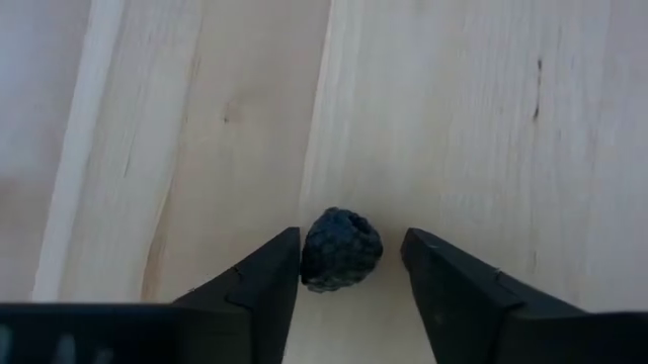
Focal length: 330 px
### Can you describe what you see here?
A dark, bumpy, berry-like object sits on a pale wooden surface between your two black gripper fingers.

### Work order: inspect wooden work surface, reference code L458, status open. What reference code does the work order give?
The reference code is L458.

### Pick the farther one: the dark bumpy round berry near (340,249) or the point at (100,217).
I'd go with the point at (100,217).

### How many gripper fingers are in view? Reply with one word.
Two

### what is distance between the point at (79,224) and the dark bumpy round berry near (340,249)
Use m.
It comes to 0.098 meters.

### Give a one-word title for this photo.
Blackberry

